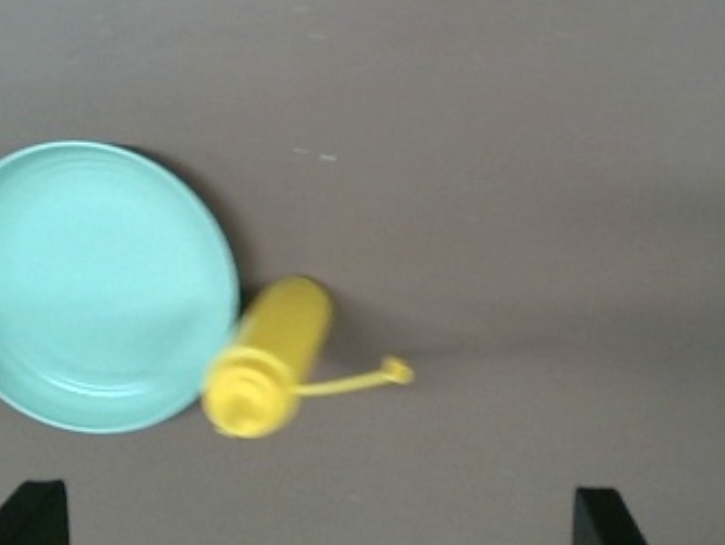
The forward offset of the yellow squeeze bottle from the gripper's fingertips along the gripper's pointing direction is ten inches.
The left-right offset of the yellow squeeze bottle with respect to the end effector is two inches left.
